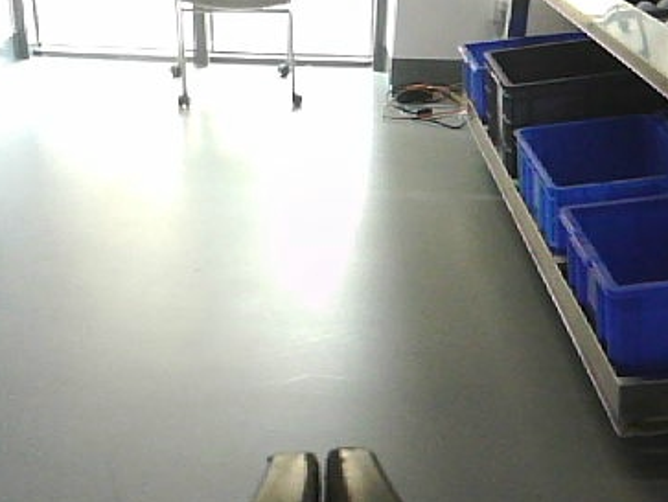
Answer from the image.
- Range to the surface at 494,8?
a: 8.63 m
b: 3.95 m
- b
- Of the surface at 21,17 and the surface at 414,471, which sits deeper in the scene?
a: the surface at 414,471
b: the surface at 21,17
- b
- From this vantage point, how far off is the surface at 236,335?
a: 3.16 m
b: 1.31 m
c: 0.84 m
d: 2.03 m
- d
